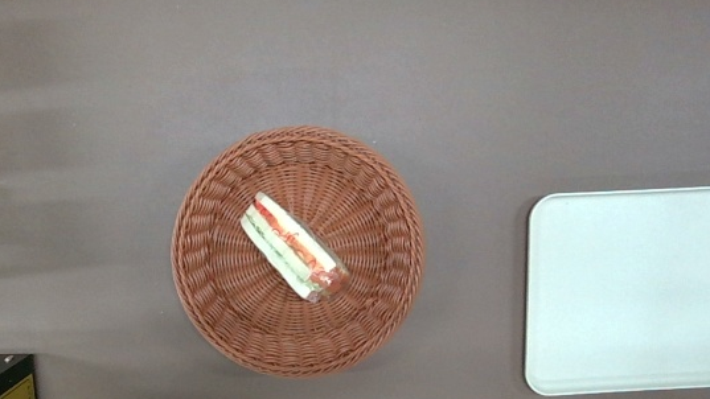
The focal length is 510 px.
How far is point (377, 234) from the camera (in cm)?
60.2
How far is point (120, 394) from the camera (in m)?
0.649
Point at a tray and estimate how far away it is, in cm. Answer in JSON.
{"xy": [619, 288], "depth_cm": 63.6}
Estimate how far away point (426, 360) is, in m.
0.650
